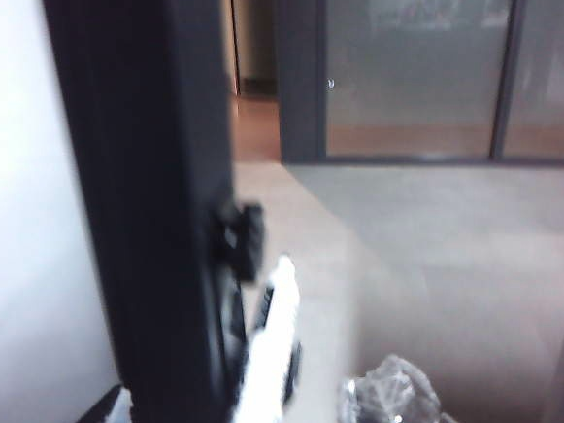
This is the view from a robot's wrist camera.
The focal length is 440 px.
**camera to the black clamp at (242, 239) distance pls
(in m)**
0.114 metres.

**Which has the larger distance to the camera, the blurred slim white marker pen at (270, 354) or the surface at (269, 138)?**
The surface at (269, 138).

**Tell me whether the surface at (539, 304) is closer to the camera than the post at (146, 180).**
No.

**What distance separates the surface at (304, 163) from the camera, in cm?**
296.0 centimetres.

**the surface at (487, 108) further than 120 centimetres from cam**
Yes.

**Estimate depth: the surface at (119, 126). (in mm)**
96 millimetres.

